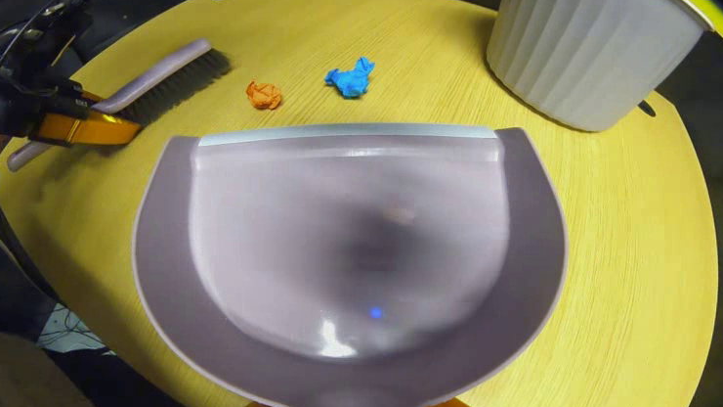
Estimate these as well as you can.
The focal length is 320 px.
Depth estimate for the orange paper wad located at (263, 94), please.
Answer:
Roughly 28.4 cm.
What's the camera's distance to the dustpan located at (352, 251)?
Answer:
16.4 cm.
Point (335, 191) and the blue paper wad located at (350, 78): which one is nearer to the camera?
Answer:
It looks like point (335, 191) is nearer.
Tell me the distance from the viewpoint to point (175, 167).
Answer:
Depth: 16.3 cm.
Where along the depth axis is point (146, 220), counting from the camera?
Answer:
Its depth is about 13.3 cm.
Could you estimate how far point (326, 311) is from the camera?
Answer:
Around 15.0 cm.
